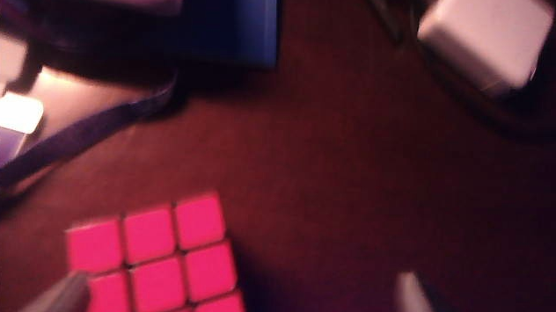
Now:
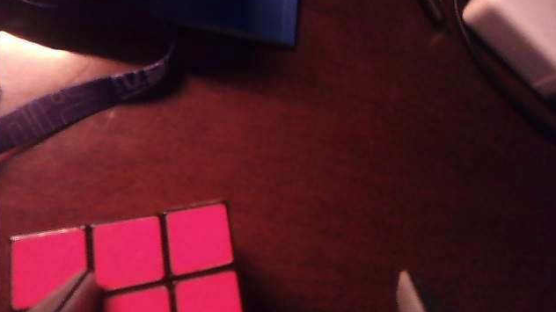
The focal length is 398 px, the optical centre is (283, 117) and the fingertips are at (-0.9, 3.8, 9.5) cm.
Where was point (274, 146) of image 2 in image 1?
[261, 150]
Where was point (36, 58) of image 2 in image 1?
[70, 92]
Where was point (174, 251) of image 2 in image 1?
[181, 233]
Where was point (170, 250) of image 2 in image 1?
[178, 232]
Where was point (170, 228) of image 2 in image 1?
[177, 216]
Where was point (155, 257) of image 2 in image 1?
[167, 238]
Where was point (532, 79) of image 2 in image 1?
[481, 84]
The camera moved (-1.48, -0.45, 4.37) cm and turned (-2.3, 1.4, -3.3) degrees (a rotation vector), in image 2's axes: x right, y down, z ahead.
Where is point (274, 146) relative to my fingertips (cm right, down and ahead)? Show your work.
Match in image 1: (261, 150)
Lens distortion: small
Corrected for the turn = (261, 150) rotated by (2.3, -1.4, 3.3) degrees = (250, 132)
Parallax in x = 250 - 274 = -24 px
Pixels from centre = 250 - 283 = -33 px
Depth = (focal length * move right - pixels from centre * move ahead) / parallax = (398 * (-1.48) - (-33) * 4.37) / (-24) = (-589.04 - (-144.21)) / (-24) = -444.83 / (-24) = 18.5 cm
Right of the camera = (x - centre x) * depth / focal length = (274 - 283) * 18.5 / 398 = -0.4 cm
Down from the camera = (y - centre y) * depth / focal length = (146 - 117) * 18.5 / 398 = 1.3 cm
From the fingertips = (right, down, depth) - fingertips = (-0.4, 1.3, 18.5) - (-0.9, 3.8, 9.5) = (0.5, -2.5, 9.0) cm
Between the fingers? no
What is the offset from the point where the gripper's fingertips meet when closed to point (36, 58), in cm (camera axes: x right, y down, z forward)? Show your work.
Match in image 1: (70, 92)
Lens distortion: small
Corrected for the turn = (70, 92) rotated by (2.3, -1.4, 3.3) degrees = (59, 63)
Parallax in x = 59 - 36 = 23 px
Pixels from centre = 59 - 283 = -224 px
Depth = (focal length * move right - pixels from centre * move ahead) / parallax = (398 * (-1.48) - (-224) * 4.37) / 23 = (-589.04 - (-978.88)) / 23 = 389.84 / 23 = 16.9 cm
Right of the camera = (x - centre x) * depth / focal length = (36 - 283) * 16.9 / 398 = -10.5 cm
Down from the camera = (y - centre y) * depth / focal length = (58 - 117) * 16.9 / 398 = -2.5 cm
From the fingertips = (right, down, depth) - fingertips = (-10.5, -2.5, 16.9) - (-0.9, 3.8, 9.5) = (-9.6, -6.3, 7.4) cm
Between the fingers? no
